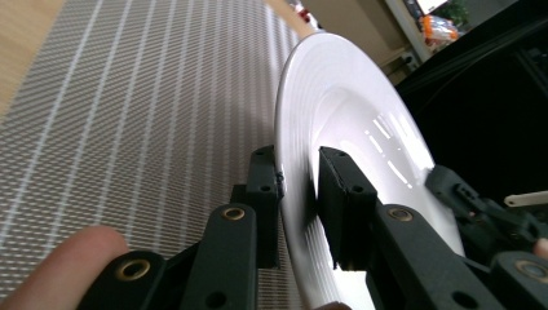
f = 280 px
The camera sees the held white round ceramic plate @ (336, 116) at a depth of 7.0 inches.
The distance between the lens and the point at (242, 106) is 8.3 inches.
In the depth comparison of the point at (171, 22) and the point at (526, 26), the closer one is the point at (171, 22).
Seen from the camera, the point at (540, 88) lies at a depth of 46.6 inches.
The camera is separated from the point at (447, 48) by 55.2 inches.
